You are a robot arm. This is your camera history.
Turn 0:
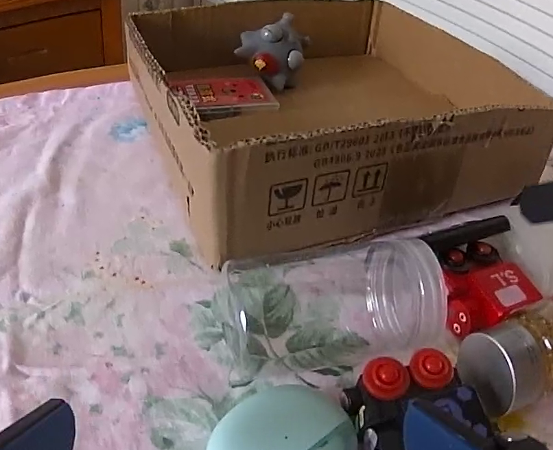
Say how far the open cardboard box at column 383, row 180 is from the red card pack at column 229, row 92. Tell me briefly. Best guess: 15.9 cm.
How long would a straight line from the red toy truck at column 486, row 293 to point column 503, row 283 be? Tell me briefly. The distance is about 1.5 cm.
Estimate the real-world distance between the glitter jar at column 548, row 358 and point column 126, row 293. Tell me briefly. It's about 20.4 cm.
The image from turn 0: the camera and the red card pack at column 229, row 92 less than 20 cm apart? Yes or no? No.
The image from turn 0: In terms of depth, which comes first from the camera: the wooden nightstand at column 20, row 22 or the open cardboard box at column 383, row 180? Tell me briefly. The open cardboard box is closer.
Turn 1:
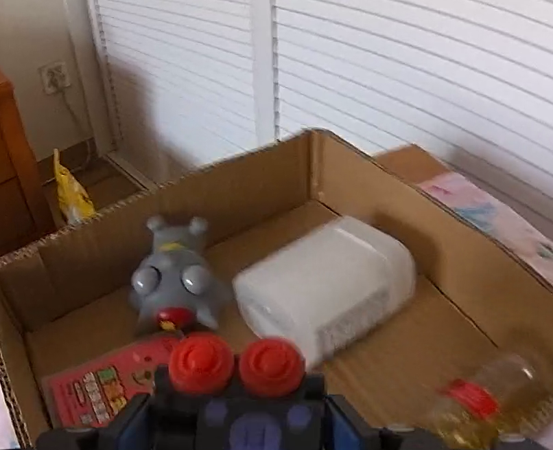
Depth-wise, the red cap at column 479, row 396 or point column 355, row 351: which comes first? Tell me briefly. Closer: the red cap at column 479, row 396
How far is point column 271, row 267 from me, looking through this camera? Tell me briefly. Its depth is about 28.1 cm.
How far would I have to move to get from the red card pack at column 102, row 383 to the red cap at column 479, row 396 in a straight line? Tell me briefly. I get 19.4 cm.
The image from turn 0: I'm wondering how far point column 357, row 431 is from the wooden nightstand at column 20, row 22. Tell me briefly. My estimate is 110.5 cm.
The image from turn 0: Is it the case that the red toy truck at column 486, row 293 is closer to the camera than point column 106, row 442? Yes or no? No.
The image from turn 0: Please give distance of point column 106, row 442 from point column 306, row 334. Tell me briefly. Looks like 10.7 cm.
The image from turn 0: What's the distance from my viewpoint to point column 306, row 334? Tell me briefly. About 24.3 cm.
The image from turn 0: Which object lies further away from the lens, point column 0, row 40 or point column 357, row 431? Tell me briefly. Looks like point column 0, row 40.
